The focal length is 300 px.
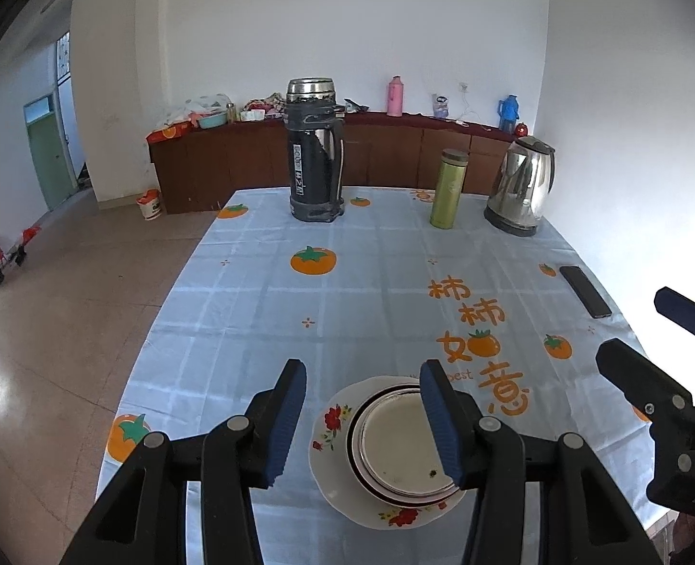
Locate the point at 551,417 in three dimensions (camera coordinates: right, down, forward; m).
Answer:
(0.286, 0.190, 0.309)

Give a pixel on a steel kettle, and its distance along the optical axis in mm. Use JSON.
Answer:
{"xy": [523, 186], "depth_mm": 616}

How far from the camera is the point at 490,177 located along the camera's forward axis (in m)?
2.23

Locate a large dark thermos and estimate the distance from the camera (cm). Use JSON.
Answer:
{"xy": [314, 152], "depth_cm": 58.0}

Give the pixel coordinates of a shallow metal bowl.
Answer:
[396, 454]

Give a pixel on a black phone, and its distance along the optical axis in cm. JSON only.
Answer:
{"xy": [584, 291], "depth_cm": 49.7}

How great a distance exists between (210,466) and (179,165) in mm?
2849

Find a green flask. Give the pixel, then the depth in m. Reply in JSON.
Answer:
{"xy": [446, 189], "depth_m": 0.615}

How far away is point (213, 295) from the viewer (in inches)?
19.63

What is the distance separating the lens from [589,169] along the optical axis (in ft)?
4.96

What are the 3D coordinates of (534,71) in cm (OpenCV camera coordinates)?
(170.4, -200.2, 180.2)

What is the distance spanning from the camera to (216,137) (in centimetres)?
206.8

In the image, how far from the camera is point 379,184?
2369 mm

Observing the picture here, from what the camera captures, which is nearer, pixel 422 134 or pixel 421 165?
pixel 422 134

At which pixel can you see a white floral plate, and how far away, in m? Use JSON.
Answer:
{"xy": [331, 445], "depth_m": 0.278}

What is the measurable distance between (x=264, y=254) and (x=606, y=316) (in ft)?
2.46

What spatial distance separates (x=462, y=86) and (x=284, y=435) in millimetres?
2853

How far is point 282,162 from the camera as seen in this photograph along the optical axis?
2.25m

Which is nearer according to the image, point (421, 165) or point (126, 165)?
point (421, 165)

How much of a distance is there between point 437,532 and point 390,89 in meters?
2.64

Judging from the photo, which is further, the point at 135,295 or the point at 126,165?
the point at 126,165

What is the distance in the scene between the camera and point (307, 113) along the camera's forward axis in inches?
20.44

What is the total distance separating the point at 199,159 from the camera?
7.188 feet
